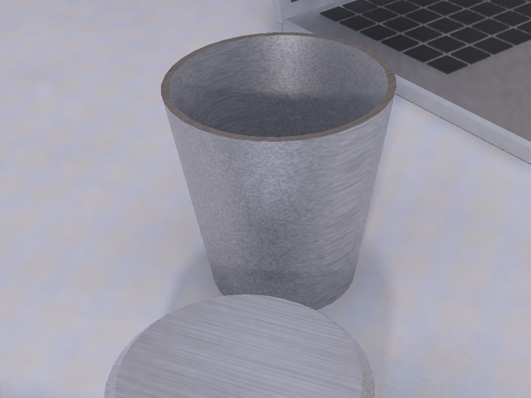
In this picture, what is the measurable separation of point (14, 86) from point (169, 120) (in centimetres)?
23.7

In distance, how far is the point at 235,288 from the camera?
0.347 meters

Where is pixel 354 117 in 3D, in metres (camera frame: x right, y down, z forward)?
(0.036, -0.033, 0.353)

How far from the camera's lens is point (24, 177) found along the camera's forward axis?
0.437 meters

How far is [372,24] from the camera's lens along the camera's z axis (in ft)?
1.782

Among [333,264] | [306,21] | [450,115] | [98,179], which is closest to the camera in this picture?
[333,264]

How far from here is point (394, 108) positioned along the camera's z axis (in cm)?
48.2

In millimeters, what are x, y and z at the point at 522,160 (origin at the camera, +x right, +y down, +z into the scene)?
(127, -19, 434)

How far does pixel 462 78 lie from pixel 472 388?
0.715ft

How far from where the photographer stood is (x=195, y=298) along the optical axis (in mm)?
359

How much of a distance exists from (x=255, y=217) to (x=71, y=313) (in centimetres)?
9.4

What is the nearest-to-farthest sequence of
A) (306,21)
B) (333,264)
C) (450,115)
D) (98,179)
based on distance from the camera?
(333,264) → (98,179) → (450,115) → (306,21)

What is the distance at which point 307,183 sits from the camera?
0.301m

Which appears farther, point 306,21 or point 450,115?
point 306,21

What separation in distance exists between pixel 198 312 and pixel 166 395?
0.038m

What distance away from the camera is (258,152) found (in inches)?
11.45

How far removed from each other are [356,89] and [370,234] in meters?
0.073

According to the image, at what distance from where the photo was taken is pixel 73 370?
32.8 centimetres

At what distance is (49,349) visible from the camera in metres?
0.337

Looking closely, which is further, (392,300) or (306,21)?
(306,21)

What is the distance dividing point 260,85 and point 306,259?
80 mm

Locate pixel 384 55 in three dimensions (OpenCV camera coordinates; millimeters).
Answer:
(69, -83, 508)
